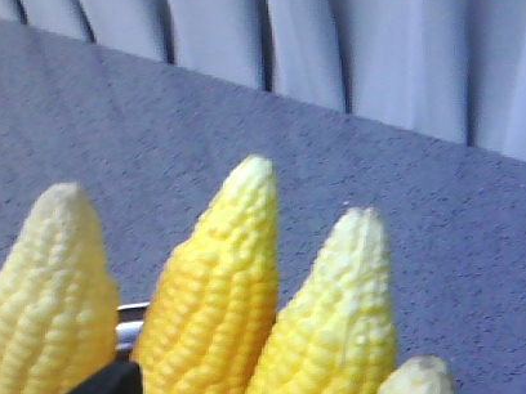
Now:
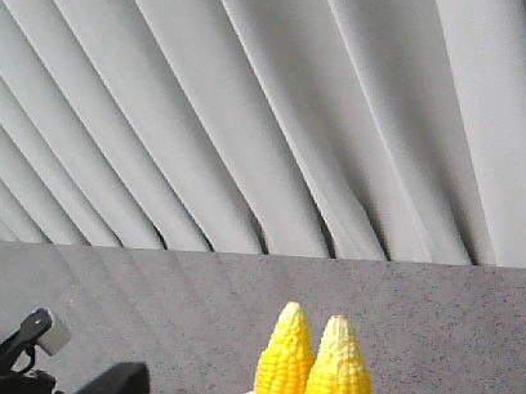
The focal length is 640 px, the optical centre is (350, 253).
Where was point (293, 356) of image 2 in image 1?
[242, 269]
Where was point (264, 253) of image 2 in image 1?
[169, 61]
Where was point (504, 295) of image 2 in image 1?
[511, 198]
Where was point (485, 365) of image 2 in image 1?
[481, 294]
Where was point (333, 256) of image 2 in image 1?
[269, 89]
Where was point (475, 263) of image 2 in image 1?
[471, 143]
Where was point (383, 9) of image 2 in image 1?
out of view
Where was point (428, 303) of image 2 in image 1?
[401, 185]
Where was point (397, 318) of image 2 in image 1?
[355, 198]
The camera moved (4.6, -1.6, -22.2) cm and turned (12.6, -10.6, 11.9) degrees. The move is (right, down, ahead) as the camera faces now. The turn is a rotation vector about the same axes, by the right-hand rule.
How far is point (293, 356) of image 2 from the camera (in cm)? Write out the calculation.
Match in image 1: (242, 269)
Lens distortion: small
With the camera's turn undone = (242, 269) rotated by (-12.6, 10.6, -11.9) degrees = (380, 421)
Disparity in x = 380 - 293 = 87 px
Pixels from centre = 380 - 350 = 30 px
Depth = (focal length * move right - pixels from centre * move ahead) / disparity = (640 * 4.6 - 30 * (-22.2)) / 87 = (2944 - (-666)) / 87 = 3610 / 87 = 41.5 cm
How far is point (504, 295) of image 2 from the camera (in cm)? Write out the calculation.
Match in image 1: (511, 198)
Lens distortion: small
With the camera's turn undone = (511, 198) rotated by (-12.6, 10.6, -11.9) degrees = (643, 293)
Disparity in x = 643 - 504 = 139 px
Pixels from centre = 643 - 350 = 293 px
Depth = (focal length * move right - pixels from centre * move ahead) / disparity = (640 * 4.6 - 293 * (-22.2)) / 139 = (2944 - (-6504.6)) / 139 = 9448.6 / 139 = 68.0 cm
